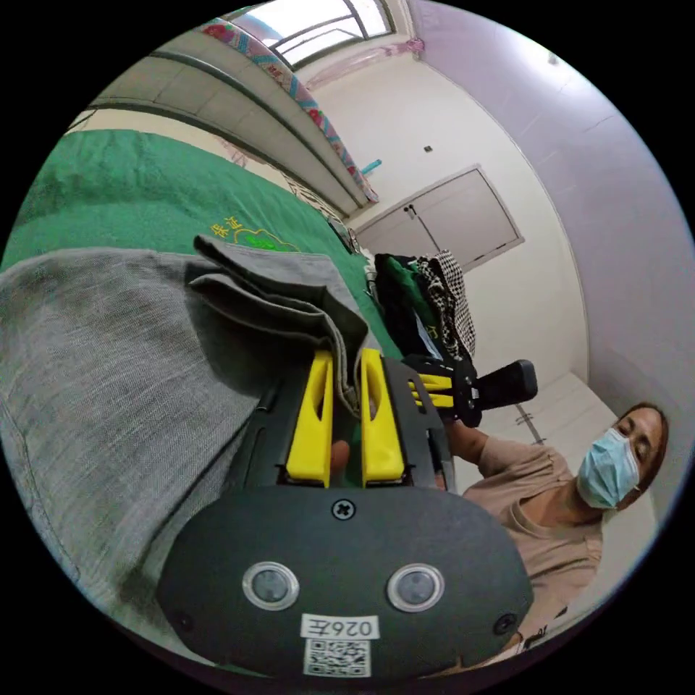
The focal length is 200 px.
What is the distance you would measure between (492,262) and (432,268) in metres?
2.724

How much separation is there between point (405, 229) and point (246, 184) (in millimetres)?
2954

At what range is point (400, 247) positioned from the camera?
279.4 cm

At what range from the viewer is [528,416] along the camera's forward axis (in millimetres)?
2662

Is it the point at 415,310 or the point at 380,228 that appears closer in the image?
the point at 415,310

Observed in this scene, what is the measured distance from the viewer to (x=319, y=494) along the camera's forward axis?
5.0 cm

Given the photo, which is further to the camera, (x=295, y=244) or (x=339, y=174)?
(x=339, y=174)

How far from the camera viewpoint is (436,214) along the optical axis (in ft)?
8.174

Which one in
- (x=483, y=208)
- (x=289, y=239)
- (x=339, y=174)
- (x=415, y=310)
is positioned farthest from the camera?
(x=483, y=208)

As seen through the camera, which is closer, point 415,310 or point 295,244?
point 295,244

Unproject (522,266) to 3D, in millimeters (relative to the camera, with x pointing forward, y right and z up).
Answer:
(2363, 2740, 1378)

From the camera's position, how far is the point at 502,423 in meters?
2.953

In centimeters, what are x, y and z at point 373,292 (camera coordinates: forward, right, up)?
(96.2, 11.8, 29.6)

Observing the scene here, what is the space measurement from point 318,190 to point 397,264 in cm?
172.6

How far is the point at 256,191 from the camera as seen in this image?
1.279ft

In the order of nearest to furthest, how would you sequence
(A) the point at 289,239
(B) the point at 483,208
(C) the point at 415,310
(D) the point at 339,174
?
(A) the point at 289,239
(C) the point at 415,310
(D) the point at 339,174
(B) the point at 483,208

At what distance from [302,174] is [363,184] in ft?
3.428

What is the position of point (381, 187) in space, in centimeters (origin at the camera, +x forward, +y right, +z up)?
(249.9, 48.3, 255.6)

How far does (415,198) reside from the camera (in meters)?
2.465

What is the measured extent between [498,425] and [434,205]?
3.854 m

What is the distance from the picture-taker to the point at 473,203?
226.8cm

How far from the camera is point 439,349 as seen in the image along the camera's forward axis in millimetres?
871

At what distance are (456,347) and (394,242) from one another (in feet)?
8.466
